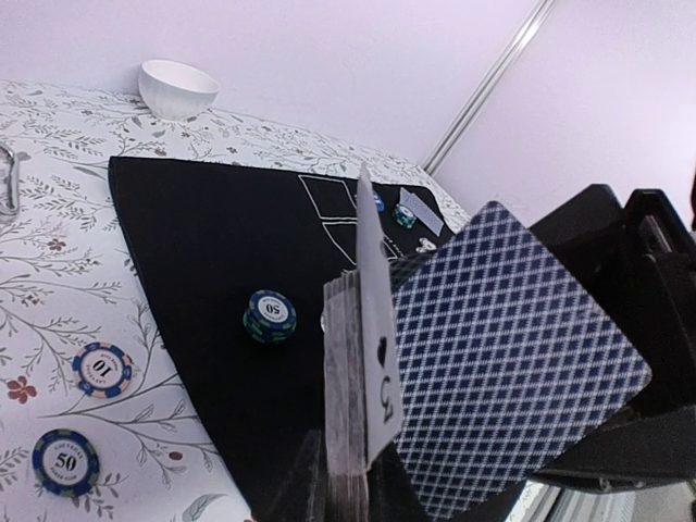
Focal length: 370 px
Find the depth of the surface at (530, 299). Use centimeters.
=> Approximately 8.3 cm.
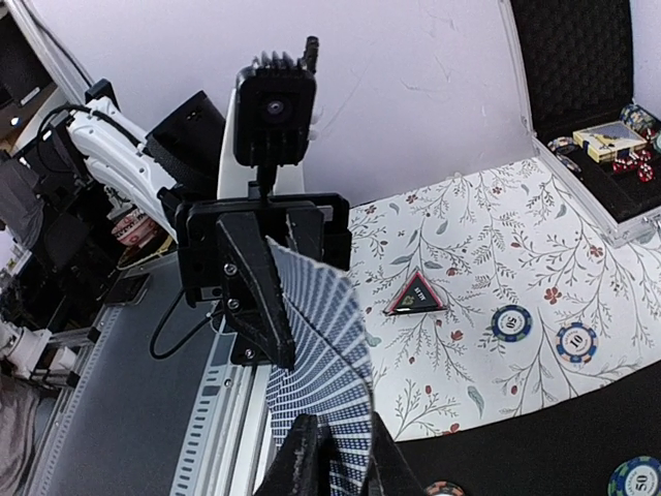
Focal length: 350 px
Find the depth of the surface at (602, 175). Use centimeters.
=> Approximately 33.4 cm.
